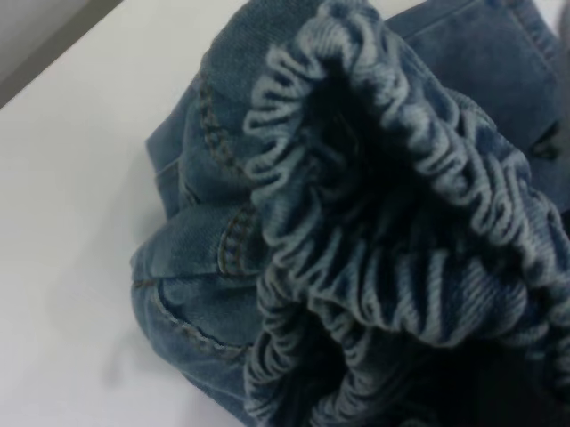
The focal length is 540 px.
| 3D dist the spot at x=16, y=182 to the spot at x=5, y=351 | 91 millimetres |
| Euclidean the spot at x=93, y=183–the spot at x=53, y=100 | 54 millimetres |
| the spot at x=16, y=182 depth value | 305 millimetres |
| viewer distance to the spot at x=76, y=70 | 324 millimetres |
